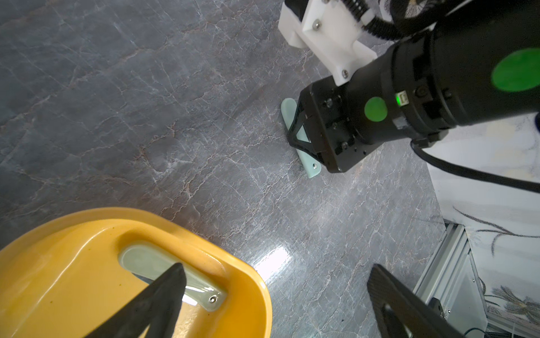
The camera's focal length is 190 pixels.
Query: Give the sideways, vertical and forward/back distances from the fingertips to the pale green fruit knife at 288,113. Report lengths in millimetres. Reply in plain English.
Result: The move is 18 mm to the right, 38 mm up and 174 mm forward.
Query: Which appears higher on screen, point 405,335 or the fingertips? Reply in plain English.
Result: The fingertips are higher in the picture.
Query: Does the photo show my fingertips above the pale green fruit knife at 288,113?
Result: No.
